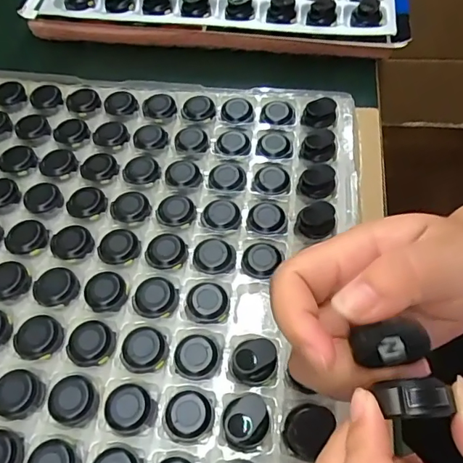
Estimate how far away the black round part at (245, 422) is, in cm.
27.1
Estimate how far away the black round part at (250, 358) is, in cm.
29.3
